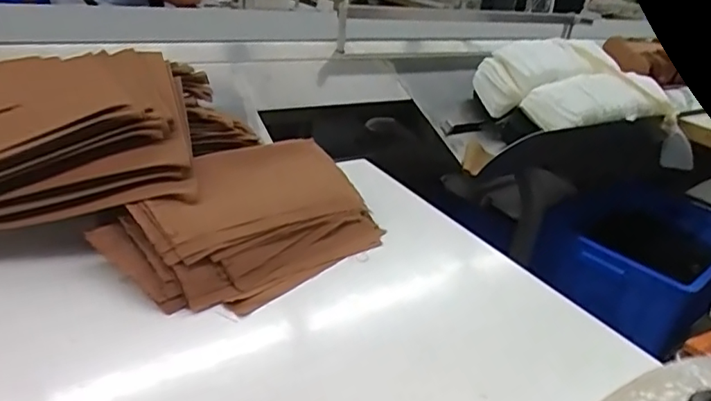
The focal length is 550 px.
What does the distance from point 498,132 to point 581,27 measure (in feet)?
1.883

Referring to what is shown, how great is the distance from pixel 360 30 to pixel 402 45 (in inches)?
4.65

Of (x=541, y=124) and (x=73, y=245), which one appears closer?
(x=73, y=245)

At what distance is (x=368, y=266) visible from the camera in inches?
21.03

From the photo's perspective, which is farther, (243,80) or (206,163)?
(243,80)

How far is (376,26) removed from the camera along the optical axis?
116.7 centimetres

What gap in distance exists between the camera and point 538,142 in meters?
1.014

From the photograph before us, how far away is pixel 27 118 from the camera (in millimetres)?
493

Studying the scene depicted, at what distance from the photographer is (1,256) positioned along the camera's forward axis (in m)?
0.469

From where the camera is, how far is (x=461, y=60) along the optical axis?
130.1 centimetres

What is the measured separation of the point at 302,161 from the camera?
0.586 meters

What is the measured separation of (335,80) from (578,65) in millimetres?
498

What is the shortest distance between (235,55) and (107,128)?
22.07 inches

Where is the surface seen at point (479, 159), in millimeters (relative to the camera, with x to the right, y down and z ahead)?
(233, -76, 1027)

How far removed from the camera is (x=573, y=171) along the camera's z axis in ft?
4.618

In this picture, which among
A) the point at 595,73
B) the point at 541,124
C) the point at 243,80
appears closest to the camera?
the point at 243,80

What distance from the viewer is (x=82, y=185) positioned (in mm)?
477

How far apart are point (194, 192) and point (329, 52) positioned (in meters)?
0.674

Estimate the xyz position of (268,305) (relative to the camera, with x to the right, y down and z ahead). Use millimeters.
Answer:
(-73, 88, 462)

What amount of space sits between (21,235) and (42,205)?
0.032 metres

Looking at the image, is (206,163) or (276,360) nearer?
(276,360)

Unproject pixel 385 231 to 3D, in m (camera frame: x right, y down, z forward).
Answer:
(0.033, 0.033, 0.593)

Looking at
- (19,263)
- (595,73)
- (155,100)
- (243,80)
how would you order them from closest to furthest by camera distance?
(19,263) < (155,100) < (243,80) < (595,73)
